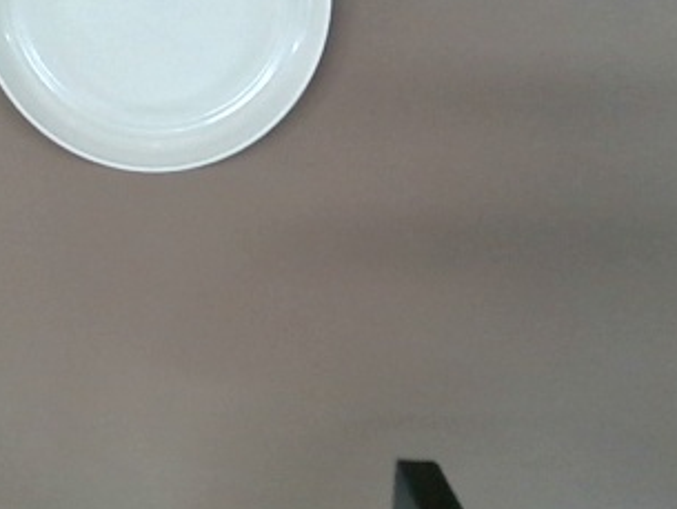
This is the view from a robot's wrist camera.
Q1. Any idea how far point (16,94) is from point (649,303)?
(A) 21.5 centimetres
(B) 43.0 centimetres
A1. (B)

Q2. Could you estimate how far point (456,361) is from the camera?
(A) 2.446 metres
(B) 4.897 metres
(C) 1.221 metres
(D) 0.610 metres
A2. (D)

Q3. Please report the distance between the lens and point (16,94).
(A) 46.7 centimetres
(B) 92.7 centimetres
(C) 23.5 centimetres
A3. (A)

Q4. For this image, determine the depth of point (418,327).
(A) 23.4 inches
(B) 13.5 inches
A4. (A)

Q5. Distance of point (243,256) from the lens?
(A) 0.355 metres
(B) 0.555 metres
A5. (B)

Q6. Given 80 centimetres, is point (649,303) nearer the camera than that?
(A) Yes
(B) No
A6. (A)

